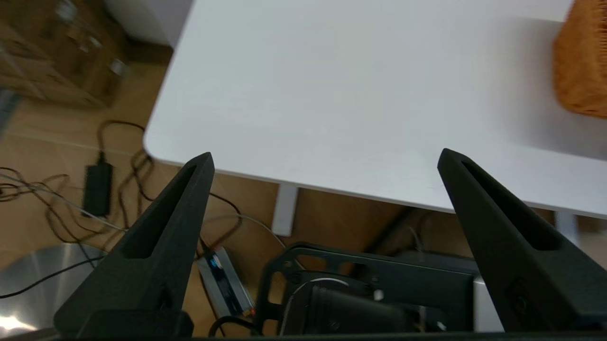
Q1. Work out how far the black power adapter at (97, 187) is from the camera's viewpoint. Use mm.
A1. 919

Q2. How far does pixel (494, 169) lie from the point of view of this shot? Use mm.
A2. 376

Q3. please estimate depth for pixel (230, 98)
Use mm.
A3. 390

